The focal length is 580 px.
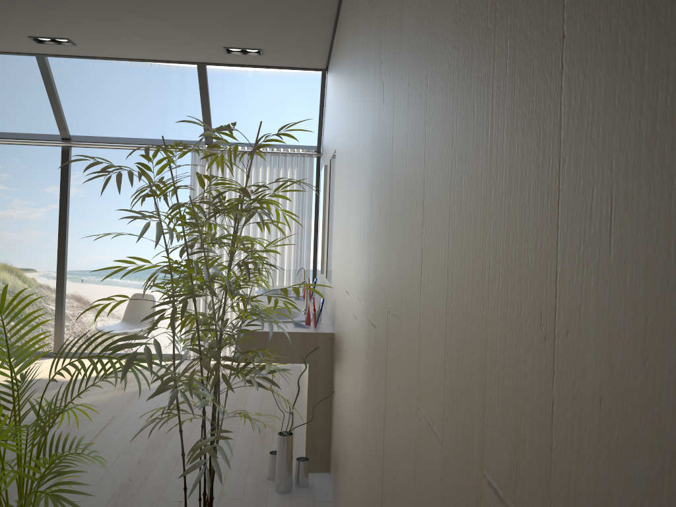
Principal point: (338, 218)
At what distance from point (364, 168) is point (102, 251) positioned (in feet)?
48.1

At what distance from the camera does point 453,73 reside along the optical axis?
88 cm

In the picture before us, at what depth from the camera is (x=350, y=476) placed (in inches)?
84.3

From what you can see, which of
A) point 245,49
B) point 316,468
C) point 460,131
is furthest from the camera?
point 245,49

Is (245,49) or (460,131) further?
(245,49)

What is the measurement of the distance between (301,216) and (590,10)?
209 inches

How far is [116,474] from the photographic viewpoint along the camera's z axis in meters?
3.12

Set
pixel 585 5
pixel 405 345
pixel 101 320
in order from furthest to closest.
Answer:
pixel 101 320, pixel 405 345, pixel 585 5

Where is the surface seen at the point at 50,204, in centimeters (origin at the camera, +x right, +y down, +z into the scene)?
(-721, -35, 1466)

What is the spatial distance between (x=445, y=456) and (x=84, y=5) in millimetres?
3897

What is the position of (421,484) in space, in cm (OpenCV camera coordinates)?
(14, 46, 100)

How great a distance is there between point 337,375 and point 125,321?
3204 mm

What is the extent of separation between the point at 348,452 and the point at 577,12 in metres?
2.03

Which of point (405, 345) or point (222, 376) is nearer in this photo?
point (405, 345)

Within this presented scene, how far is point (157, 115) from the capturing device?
15.7m

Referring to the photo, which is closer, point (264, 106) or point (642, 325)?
point (642, 325)

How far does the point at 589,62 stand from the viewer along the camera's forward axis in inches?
18.5

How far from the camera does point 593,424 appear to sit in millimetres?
443

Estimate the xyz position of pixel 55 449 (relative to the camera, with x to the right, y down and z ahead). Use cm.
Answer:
(-105, 85, 216)

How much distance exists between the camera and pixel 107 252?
50.2 ft

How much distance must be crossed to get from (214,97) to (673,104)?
1633 cm

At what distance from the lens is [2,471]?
200cm

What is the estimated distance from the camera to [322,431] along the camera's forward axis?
3232mm
